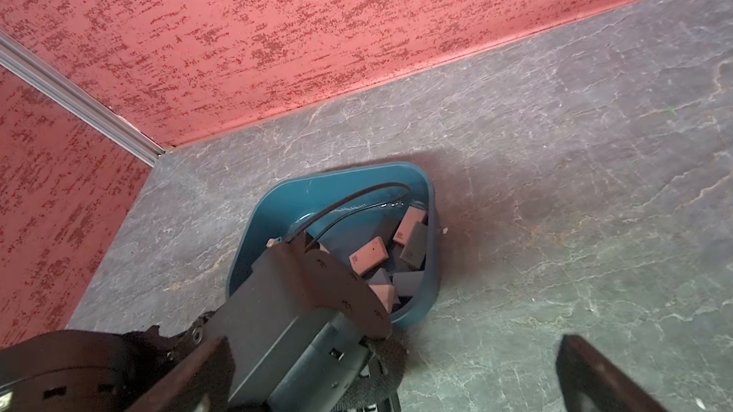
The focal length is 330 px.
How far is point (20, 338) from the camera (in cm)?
55.0
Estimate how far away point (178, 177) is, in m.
0.68
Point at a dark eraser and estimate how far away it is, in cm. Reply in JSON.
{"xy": [413, 254], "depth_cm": 36.5}
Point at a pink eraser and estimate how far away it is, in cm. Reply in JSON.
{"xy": [413, 217], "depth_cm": 39.6}
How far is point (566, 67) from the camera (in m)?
0.44
